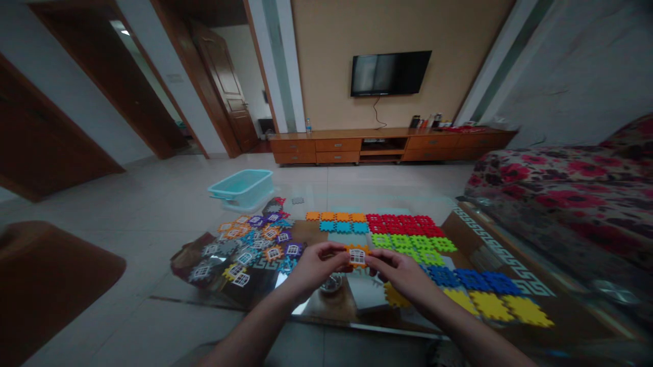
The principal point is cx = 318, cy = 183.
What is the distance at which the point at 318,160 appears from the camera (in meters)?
1.950

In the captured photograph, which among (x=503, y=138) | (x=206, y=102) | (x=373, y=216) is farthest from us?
(x=206, y=102)

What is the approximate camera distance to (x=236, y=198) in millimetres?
601

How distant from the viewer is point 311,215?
1.997 feet

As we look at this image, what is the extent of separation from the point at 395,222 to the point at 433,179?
70.30 inches

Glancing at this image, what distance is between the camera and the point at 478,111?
1716 millimetres

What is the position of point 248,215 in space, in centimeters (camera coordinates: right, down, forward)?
(-28.2, 17.4, 63.9)

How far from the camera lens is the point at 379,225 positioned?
542mm

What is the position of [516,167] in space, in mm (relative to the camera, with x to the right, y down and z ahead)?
(1033, -102, 817)

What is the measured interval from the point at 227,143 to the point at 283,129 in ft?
3.347

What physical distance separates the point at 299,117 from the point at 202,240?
1.843 metres

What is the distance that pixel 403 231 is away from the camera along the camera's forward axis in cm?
51.0

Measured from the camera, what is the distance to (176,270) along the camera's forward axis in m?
0.613

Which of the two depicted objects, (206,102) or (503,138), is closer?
(503,138)

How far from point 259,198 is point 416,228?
0.609 meters

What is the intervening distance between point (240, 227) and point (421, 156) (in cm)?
197.4

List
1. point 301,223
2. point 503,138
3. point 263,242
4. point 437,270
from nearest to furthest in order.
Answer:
point 437,270
point 263,242
point 301,223
point 503,138

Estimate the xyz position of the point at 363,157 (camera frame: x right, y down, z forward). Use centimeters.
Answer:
(56.4, -40.7, 194.3)

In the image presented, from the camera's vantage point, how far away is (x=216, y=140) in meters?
2.367

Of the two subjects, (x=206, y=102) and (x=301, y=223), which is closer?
(x=301, y=223)

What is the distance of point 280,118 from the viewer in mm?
1986

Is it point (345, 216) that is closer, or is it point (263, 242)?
point (263, 242)

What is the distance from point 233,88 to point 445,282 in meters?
3.400
